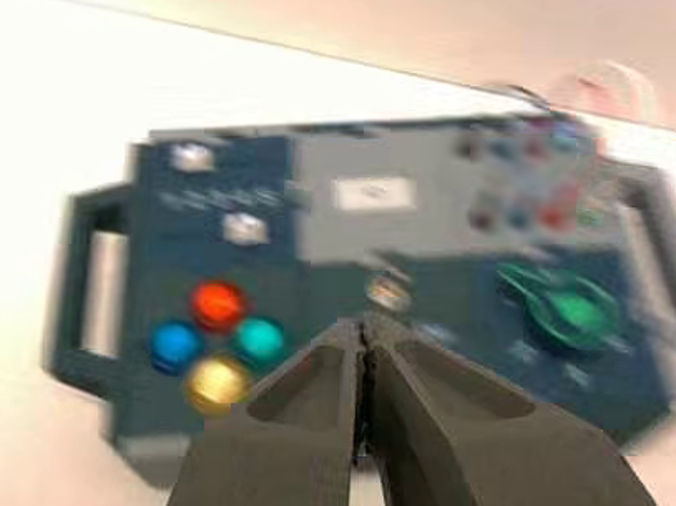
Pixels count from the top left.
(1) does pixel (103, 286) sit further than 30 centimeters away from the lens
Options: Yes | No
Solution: Yes
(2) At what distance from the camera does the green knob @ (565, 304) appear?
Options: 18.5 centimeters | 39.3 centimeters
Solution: 39.3 centimeters
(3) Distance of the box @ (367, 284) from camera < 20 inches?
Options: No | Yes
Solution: Yes
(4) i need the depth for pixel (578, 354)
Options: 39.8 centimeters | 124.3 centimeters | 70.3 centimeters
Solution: 39.8 centimeters
